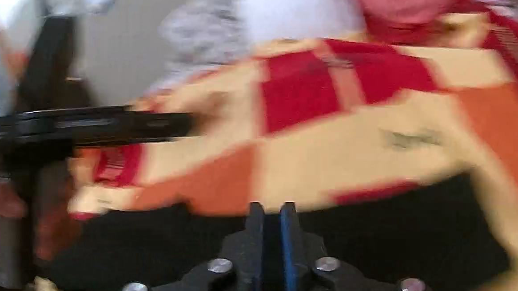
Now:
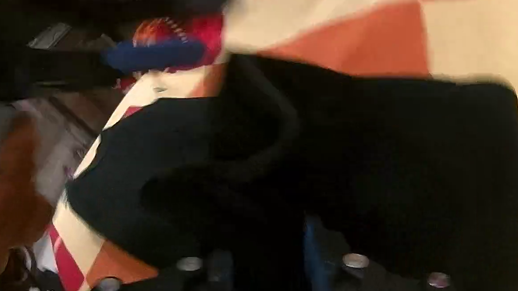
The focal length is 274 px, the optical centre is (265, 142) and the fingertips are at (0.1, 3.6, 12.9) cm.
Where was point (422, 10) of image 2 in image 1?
[266, 147]
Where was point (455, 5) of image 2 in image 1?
[289, 138]
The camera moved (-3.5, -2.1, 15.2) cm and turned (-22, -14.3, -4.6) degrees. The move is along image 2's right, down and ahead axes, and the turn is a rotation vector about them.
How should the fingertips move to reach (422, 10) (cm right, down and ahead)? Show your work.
In image 1: (266, 147)
Lens distortion: too large to triangulate
Depth ~ 17.6 cm
Right of the camera ~ 12.6 cm
Down from the camera ~ -10.6 cm
From the fingertips = (right, down, depth) - fingertips = (12.6, -10.6, 17.6) - (0.1, 3.6, 12.9) = (12.5, -14.2, 4.7) cm
Between the fingers? no
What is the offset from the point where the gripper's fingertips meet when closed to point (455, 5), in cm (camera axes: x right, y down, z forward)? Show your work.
In image 1: (289, 138)
Lens distortion: too large to triangulate
Depth ~ 15.8 cm
Right of the camera ~ 15.0 cm
Down from the camera ~ -10.8 cm
From the fingertips = (right, down, depth) - fingertips = (15.0, -10.8, 15.8) - (0.1, 3.6, 12.9) = (14.9, -14.4, 2.9) cm
Between the fingers? no
